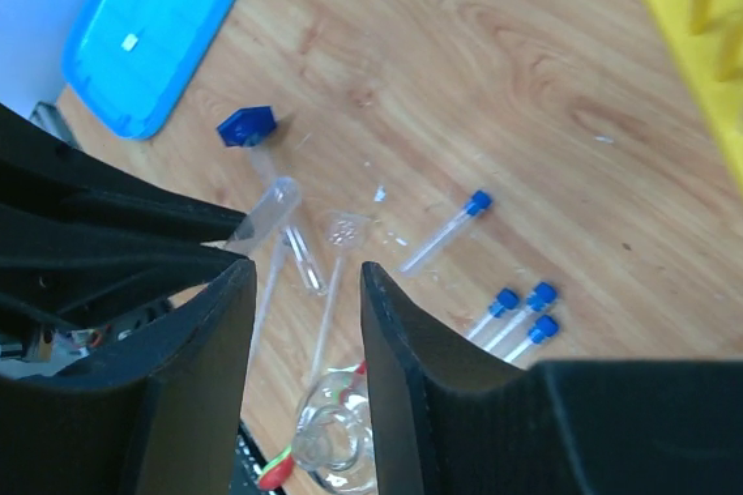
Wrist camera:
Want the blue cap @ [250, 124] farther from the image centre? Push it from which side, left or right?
Right.
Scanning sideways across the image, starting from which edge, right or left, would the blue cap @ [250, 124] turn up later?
Right.
